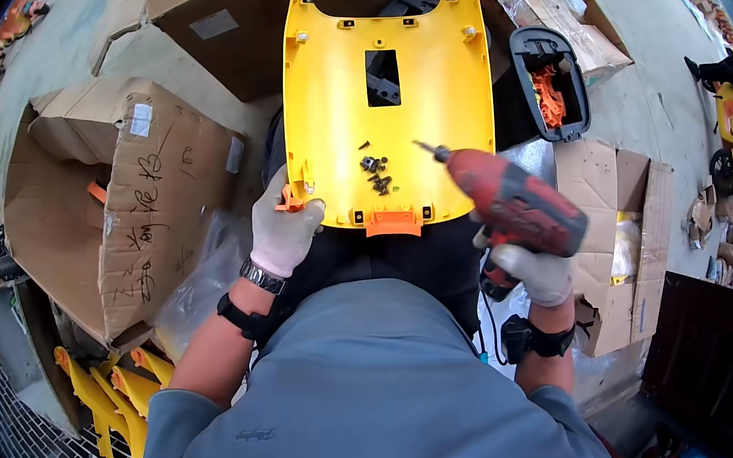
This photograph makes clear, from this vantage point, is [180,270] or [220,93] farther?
[220,93]

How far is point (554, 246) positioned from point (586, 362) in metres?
0.823

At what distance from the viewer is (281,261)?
0.315 m

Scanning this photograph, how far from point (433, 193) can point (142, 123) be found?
0.505 m

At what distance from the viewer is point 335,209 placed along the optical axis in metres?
0.381

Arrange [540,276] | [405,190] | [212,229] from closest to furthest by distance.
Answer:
1. [540,276]
2. [405,190]
3. [212,229]

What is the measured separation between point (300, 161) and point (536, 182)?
277 mm

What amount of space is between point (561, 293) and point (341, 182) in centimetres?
30.9

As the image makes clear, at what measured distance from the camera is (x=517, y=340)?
293 mm

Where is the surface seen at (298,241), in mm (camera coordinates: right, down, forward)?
(-78, 14, 318)

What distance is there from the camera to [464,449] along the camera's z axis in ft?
0.452

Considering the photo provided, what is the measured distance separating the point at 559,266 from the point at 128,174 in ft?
2.076

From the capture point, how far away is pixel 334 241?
0.420 metres

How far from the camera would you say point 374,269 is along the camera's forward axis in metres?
0.406

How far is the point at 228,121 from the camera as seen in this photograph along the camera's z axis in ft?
2.640

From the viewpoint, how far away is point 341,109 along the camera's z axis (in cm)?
37.9

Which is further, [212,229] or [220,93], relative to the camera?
[220,93]

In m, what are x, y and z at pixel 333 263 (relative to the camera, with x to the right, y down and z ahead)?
(-0.049, 0.050, 0.410)

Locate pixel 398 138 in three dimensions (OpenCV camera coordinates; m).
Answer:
(0.046, -0.132, 0.393)

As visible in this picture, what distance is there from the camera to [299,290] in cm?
39.4

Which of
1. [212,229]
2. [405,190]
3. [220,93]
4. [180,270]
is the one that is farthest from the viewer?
[220,93]

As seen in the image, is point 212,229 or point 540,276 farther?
point 212,229

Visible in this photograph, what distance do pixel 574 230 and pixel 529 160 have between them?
30.75 inches
